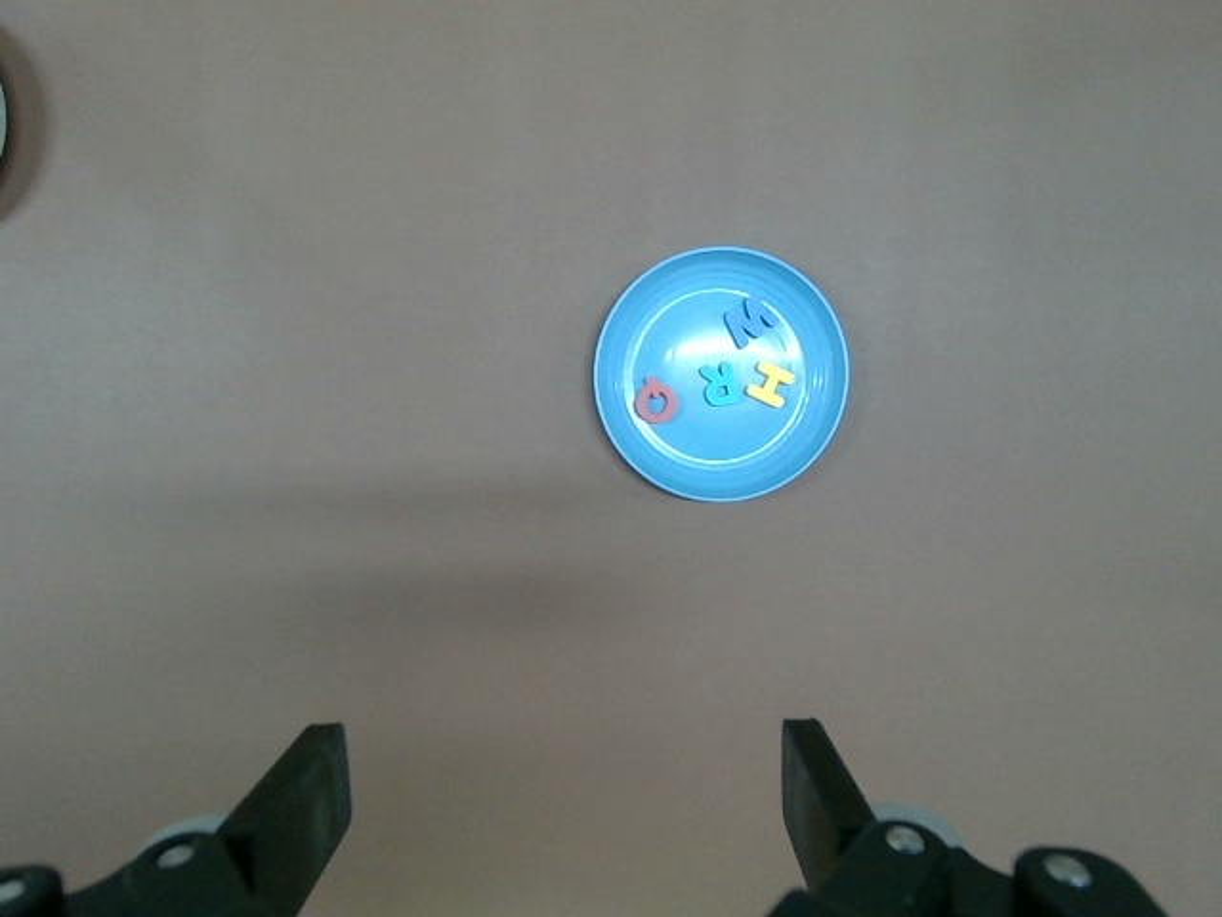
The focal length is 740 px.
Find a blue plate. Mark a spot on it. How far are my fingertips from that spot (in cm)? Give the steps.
Where the fingertips would meet: pixel (566, 730), depth ≈ 16.4 cm
Blue plate: pixel (722, 354), depth ≈ 58.5 cm
Ahead = object depth − fingertip depth = 58.5 − 16.4 = 42.1 cm
Right of the fingertips ≈ 9.5 cm
Down from the fingertips ≈ -14.4 cm
Straight-line distance = √(ahead² + right² + down²) = √(42.1² + 9.5² + (-14.4)²) = 45.5 cm
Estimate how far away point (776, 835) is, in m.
0.628
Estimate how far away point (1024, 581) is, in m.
0.603
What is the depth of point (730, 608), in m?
0.611
